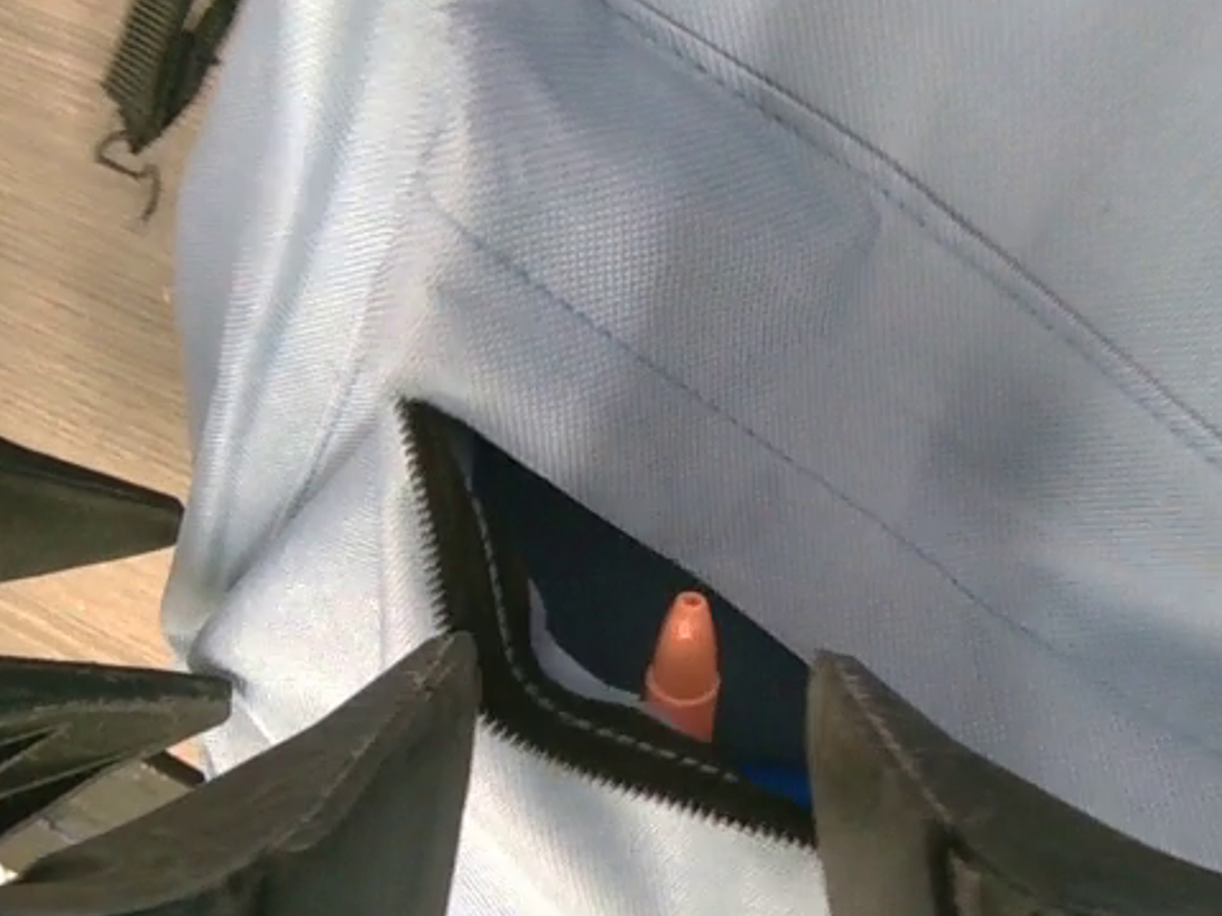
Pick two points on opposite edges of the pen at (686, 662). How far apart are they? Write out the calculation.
Physical span ~ 1.8 cm
Endpoints: (674, 724), (701, 592)
Apparent span = sqrt((701 - 674)**2 + (724 - 592)**2) = 135 px
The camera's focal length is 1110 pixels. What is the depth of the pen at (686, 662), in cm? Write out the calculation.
Distance from the camera = focal length * physical span / apparent span = 1110 * 1.8 / 135 = 14.8 cm
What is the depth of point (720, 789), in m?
0.14
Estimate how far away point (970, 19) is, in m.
0.14
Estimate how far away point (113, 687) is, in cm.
22.2
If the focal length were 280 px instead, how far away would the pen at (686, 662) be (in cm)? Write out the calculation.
Distance from the camera = focal length * physical span / apparent span = 280 * 1.8 / 135 = 3.7 cm
